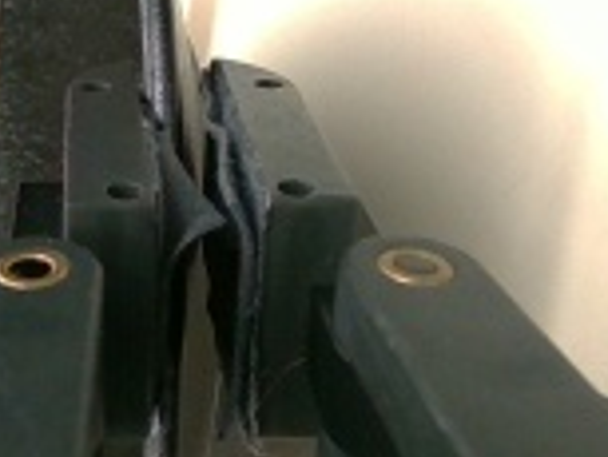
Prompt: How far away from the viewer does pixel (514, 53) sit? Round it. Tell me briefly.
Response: 19 centimeters from the camera.

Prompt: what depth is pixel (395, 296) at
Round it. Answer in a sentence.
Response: I'd say 8 centimeters.

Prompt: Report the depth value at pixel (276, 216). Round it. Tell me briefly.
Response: Around 9 centimeters.

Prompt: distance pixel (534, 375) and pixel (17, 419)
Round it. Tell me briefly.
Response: Just about 4 centimeters.

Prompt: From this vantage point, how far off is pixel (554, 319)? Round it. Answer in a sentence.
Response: The depth is 18 centimeters.

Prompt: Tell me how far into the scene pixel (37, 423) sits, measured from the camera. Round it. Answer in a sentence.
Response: It's about 6 centimeters away.

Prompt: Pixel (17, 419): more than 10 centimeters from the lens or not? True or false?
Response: False

